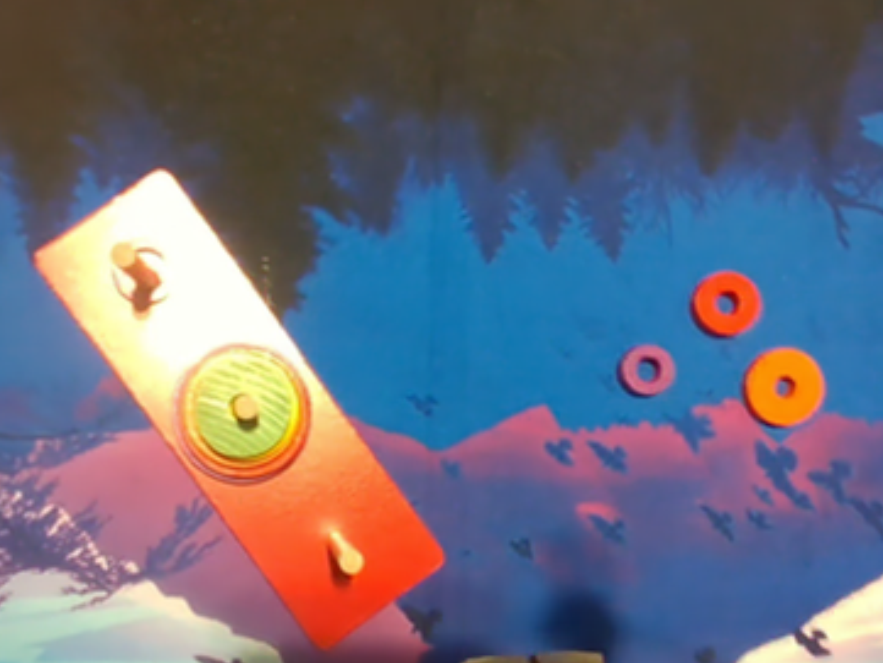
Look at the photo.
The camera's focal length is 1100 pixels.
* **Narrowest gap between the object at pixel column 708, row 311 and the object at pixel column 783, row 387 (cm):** 1 centimeter
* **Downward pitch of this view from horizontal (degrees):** 79 deg
